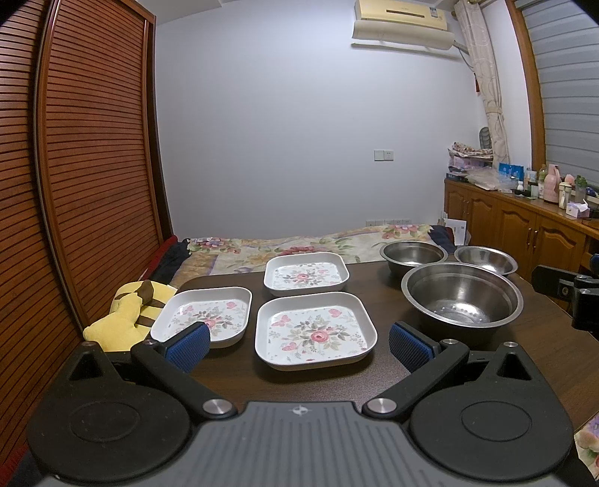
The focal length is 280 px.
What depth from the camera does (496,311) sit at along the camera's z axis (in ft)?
1.033

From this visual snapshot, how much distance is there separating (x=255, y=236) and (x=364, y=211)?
3.027 feet

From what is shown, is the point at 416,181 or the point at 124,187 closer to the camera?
the point at 124,187

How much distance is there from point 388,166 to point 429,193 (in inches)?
17.33

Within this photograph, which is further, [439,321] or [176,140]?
[176,140]

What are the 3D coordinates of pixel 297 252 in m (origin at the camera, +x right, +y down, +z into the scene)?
(-0.037, -0.042, 1.378)

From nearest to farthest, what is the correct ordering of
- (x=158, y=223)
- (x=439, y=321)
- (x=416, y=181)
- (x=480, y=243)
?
(x=439, y=321) < (x=158, y=223) < (x=480, y=243) < (x=416, y=181)

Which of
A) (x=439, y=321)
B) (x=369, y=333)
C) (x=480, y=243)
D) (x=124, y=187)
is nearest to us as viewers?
(x=439, y=321)

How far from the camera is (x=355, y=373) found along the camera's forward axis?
0.951 ft

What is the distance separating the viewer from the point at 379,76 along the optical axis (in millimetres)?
1826

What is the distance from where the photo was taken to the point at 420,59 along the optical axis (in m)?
1.751

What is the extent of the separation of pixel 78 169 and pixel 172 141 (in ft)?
4.995

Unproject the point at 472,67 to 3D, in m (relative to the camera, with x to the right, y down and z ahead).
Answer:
(1.521, -1.761, 1.723)

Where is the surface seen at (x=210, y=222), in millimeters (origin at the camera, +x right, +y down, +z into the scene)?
(-783, -323, 2235)

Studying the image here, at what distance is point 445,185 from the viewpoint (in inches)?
84.42

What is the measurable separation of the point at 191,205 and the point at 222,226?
1.048ft

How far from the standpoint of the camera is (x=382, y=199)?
2213 mm

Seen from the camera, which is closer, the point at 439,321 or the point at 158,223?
the point at 439,321

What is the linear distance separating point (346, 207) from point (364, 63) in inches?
48.45

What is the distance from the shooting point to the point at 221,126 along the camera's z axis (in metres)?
1.945

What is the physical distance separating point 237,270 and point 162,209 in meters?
0.519

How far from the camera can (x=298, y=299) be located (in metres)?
0.414

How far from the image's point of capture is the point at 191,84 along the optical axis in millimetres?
1794
